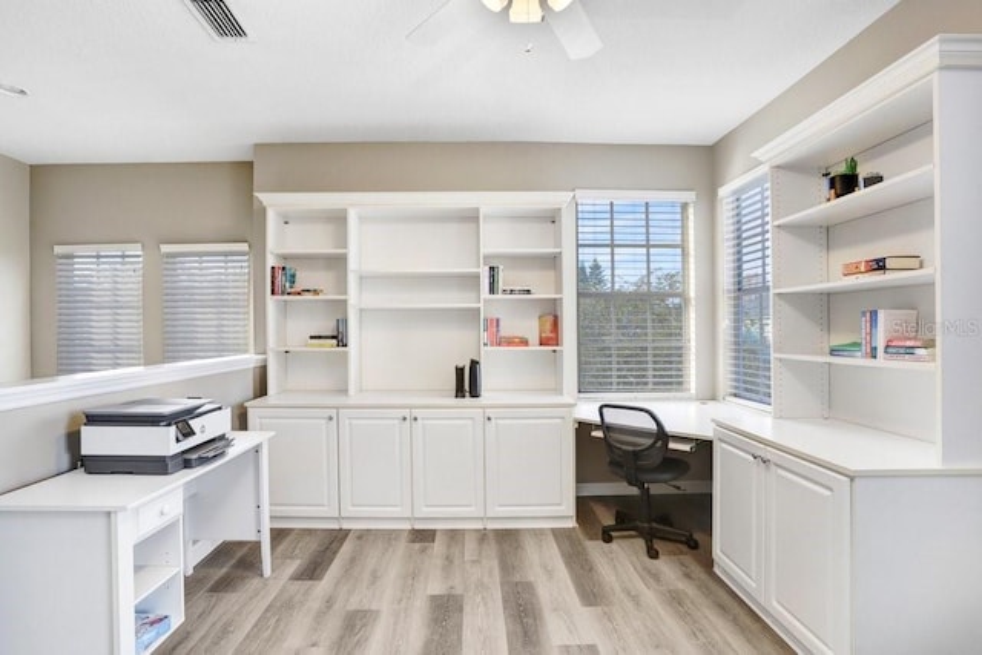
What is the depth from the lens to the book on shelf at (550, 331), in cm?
370.9
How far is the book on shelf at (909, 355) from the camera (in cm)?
194.5
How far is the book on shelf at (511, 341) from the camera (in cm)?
371.3
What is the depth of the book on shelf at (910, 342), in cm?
197.7
